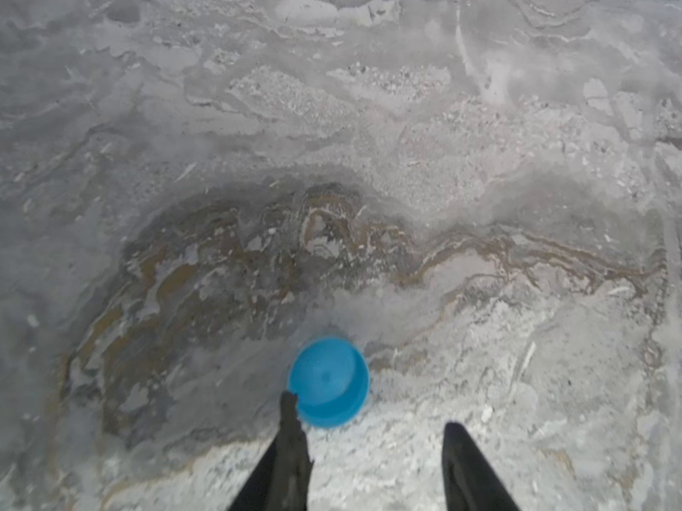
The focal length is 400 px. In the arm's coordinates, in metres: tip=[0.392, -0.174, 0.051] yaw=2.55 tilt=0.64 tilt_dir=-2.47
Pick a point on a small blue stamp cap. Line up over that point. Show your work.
Small blue stamp cap: pixel (329, 382)
Where the gripper would land: (352, 405)
Gap right in the image ~ -0.007 m
Gap up in the image ~ 0.006 m
Image right, in the arm's axes = (cos(yaw), sin(yaw)) = (cos(2.55), sin(2.55)) = (-0.830, 0.558)
Image up, in the arm's axes = (-sin(yaw), cos(yaw)) = (-0.558, -0.830)
Move = gap right * image right + gap up * image up = -0.007 * (-0.830, 0.558) + 0.006 * (-0.558, -0.830) = (0.002, -0.009) m
New position = tip + move = (0.392, -0.174) + (0.002, -0.009) = (0.394, -0.183) m
Distance to move = sqrt(0.002**2 + (-0.009)**2) = 0.009 m
Lined up to begin with (within 0.02 m)? 0.009 < 0.02, so yes
